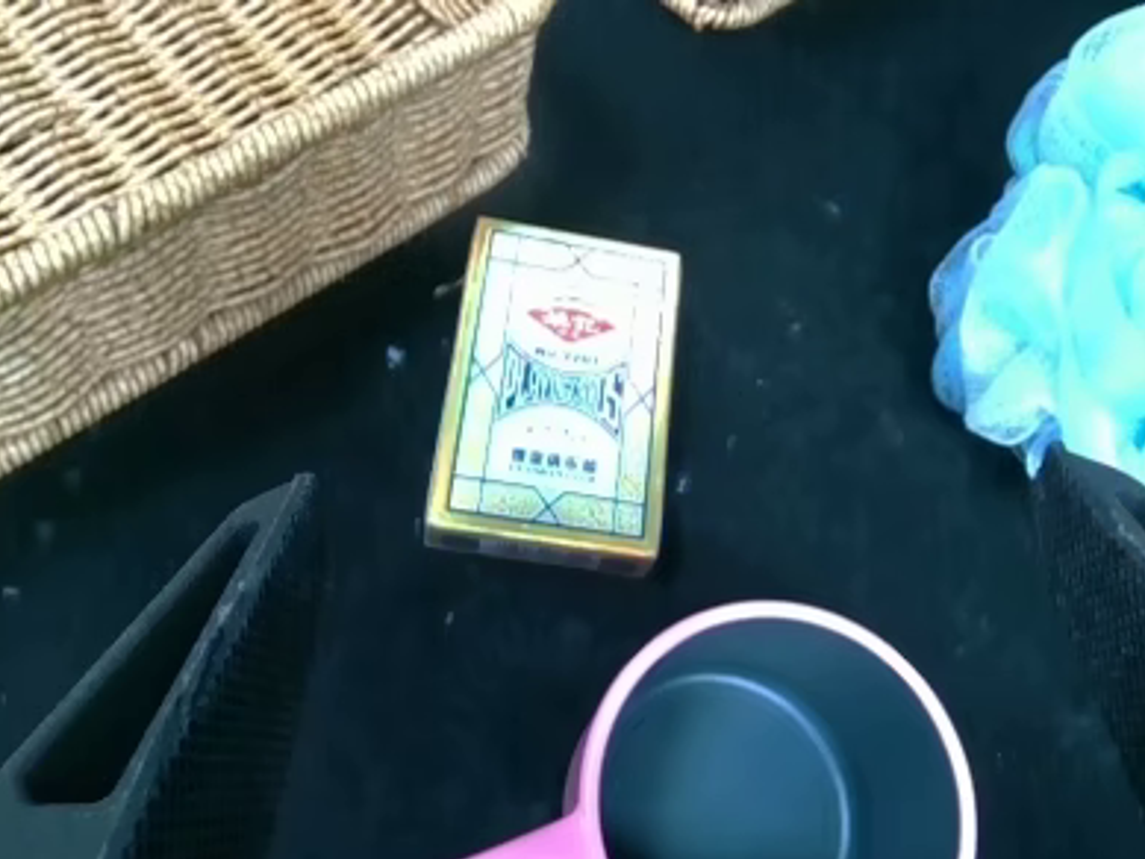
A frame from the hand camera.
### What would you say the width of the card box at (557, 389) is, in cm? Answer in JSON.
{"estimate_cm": 6.0}

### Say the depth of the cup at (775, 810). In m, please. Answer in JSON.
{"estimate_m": 0.249}

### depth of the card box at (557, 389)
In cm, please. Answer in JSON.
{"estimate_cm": 25.8}

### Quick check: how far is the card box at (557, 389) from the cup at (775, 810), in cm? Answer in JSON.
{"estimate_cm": 12.6}

